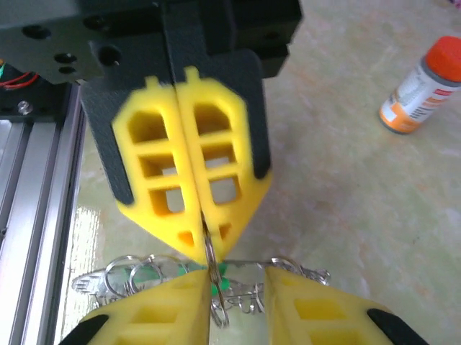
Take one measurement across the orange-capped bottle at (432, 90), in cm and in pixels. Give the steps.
Real span: about 4.9 cm
Opposite edges: (411, 72), (445, 101)
Span in pixels = sqrt((445 - 411)^2 + (101 - 72)^2) = 45 px
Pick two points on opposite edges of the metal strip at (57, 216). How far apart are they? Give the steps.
Real span: about 2.1 cm
Opposite edges: (46, 214), (69, 219)
Span in pixels = sqrt((69 - 46)^2 + (219 - 214)^2) = 24 px
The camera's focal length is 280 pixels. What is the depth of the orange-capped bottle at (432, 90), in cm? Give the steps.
Distance from the camera = focal length * real span / span in pixels = 280 * 4.9 / 45 = 30.5 cm
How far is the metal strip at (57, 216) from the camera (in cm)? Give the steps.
Distance from the camera = focal length * real span / span in pixels = 280 * 2.1 / 24 = 24.5 cm
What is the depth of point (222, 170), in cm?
8.9
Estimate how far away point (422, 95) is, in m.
0.315
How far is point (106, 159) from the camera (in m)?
0.083
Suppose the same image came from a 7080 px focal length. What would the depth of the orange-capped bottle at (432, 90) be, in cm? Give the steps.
Distance from the camera = focal length * real span / span in pixels = 7080 * 4.9 / 45 = 770.9 cm
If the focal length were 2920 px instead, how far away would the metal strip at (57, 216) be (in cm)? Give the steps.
Distance from the camera = focal length * real span / span in pixels = 2920 * 2.1 / 24 = 255.5 cm
